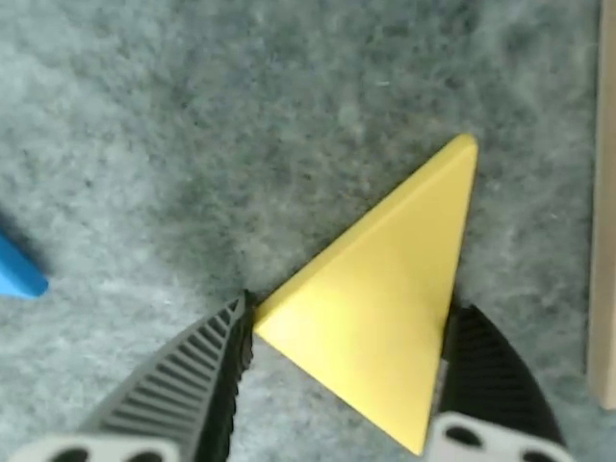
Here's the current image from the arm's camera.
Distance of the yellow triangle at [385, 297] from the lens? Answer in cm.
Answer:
about 11.3 cm
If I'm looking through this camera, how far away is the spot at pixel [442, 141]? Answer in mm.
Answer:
about 106 mm
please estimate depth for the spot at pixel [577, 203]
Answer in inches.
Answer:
about 4.5 in
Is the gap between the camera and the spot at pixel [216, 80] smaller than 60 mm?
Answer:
no
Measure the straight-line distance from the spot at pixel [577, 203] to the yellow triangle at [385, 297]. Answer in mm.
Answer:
about 55 mm
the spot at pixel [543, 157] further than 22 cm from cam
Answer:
no
